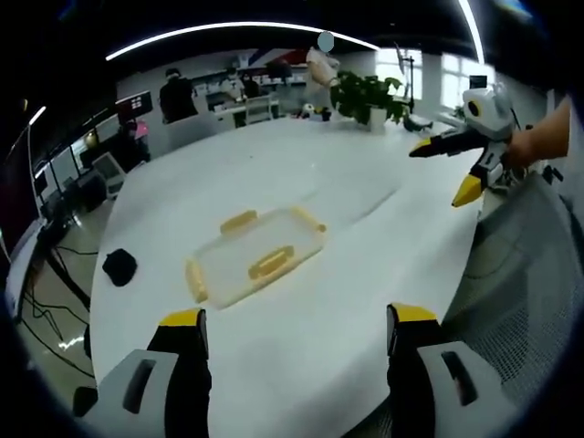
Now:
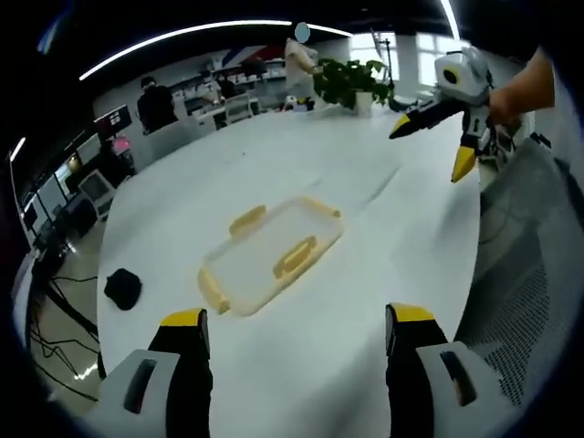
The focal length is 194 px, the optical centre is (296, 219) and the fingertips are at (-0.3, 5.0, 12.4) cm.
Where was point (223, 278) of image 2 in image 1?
[206, 271]
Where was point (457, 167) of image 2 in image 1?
[460, 193]
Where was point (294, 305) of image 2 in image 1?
[263, 306]
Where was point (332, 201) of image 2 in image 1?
[322, 214]
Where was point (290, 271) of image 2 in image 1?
[265, 275]
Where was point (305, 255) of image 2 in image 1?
[280, 263]
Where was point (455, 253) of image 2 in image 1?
[438, 279]
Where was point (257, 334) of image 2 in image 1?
[226, 325]
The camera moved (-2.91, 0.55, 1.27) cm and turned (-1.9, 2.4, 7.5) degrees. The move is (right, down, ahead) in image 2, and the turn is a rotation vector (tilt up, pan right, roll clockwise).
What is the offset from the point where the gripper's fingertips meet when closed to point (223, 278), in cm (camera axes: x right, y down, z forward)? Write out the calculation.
Match in image 1: (206, 271)
Lens distortion: too large to triangulate
Depth ≈ 21.8 cm
Right of the camera ≈ -9.0 cm
Down from the camera ≈ 7.2 cm
Offset = (right, down, depth) - fingertips = (-9.0, 7.2, 21.8) - (-0.3, 5.0, 12.4) = (-8.7, 2.2, 9.4) cm
Would the fingertips close on that exact spot? no
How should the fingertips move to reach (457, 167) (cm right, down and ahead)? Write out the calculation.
Match in image 1: (460, 193)
Lens distortion: too large to triangulate
Depth ≈ 16.1 cm
Right of the camera ≈ 18.7 cm
Down from the camera ≈ -6.1 cm
Offset = (right, down, depth) - fingertips = (18.7, -6.1, 16.1) - (-0.3, 5.0, 12.4) = (19.0, -11.1, 3.7) cm
Would the fingertips close on that exact spot? no
